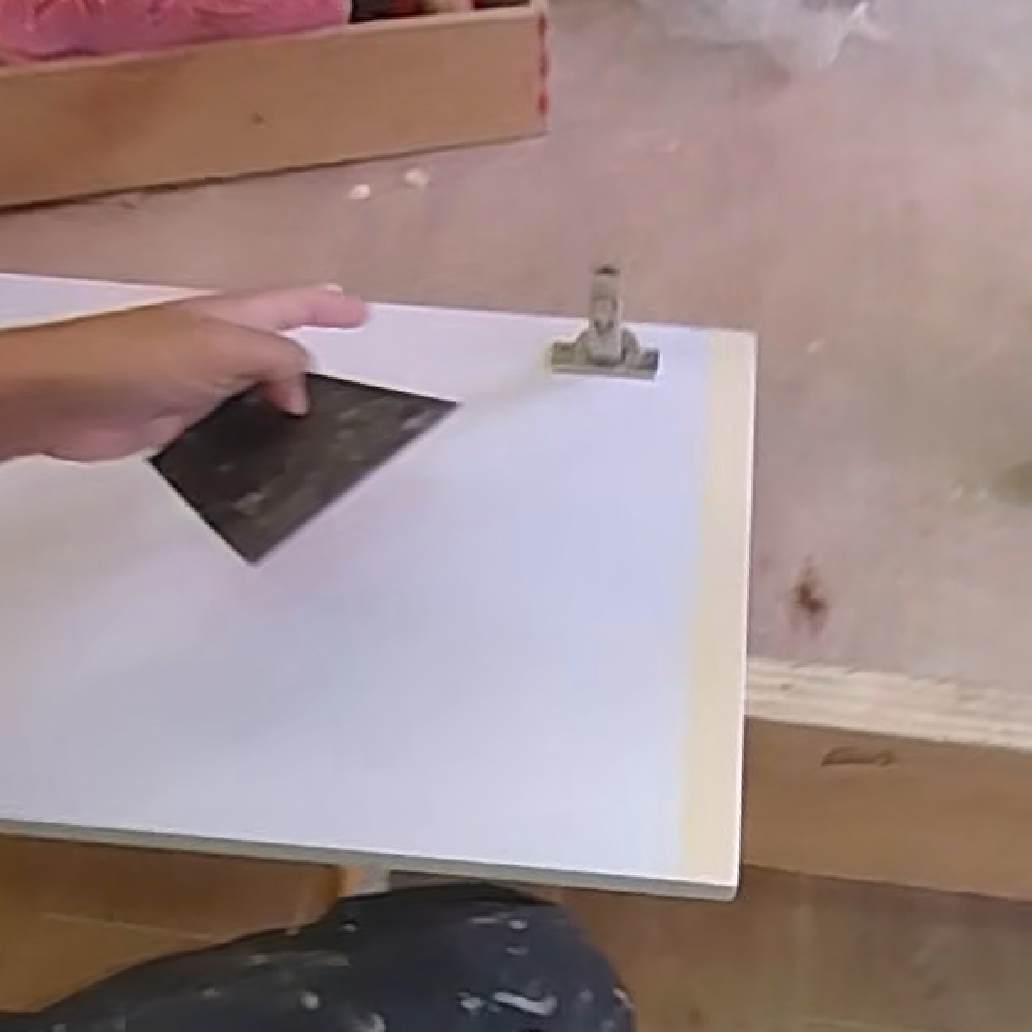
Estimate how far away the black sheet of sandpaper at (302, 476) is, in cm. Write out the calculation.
Endpoints: (235, 555), (439, 398)
Physical size ≈ 11.4 cm
Size in pixels = √((439 - 235)² + (555 - 398)²) = 257 px
Focal length ≈ 1160 px
Distance = focal length × physical size / size in pixels = 1160 × 11.4 / 257 = 51.5 cm
